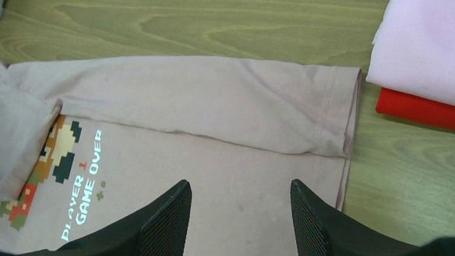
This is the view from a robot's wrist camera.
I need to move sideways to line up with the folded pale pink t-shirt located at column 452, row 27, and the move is 14.2 cm to the right.
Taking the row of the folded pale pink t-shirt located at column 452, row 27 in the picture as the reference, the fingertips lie below it.
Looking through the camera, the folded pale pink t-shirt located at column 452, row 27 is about 20.3 cm away.
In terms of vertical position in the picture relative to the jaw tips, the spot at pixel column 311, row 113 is further up.
